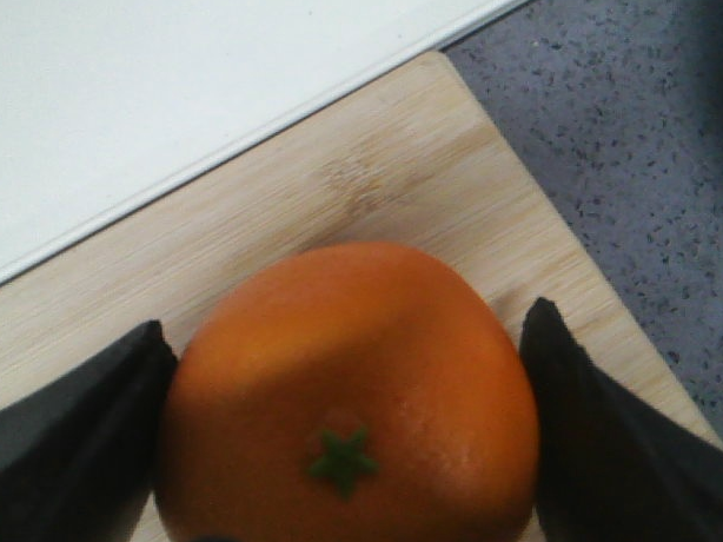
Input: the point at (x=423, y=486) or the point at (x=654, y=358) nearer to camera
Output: The point at (x=423, y=486)
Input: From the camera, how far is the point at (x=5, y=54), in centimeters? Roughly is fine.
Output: Approx. 19 centimetres
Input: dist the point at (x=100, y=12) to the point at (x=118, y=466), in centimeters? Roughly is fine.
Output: Approx. 16 centimetres
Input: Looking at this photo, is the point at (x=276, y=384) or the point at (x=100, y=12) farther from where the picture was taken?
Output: The point at (x=100, y=12)
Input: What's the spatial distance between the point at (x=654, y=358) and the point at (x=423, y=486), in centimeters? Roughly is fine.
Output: Approx. 9 centimetres
